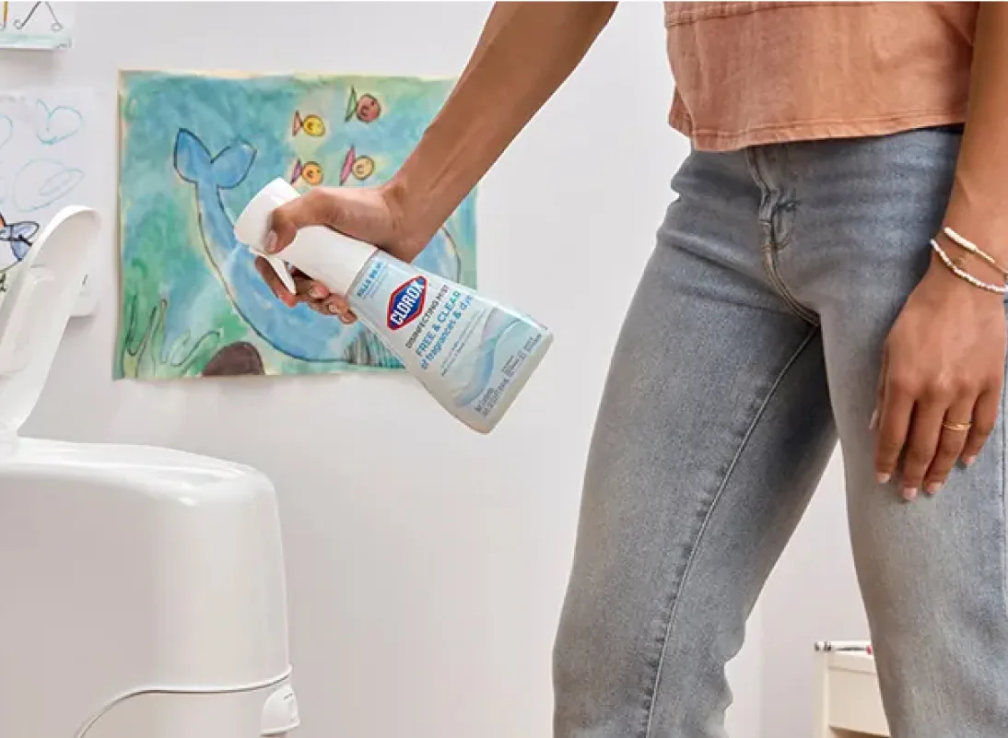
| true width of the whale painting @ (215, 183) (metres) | 0.37 |
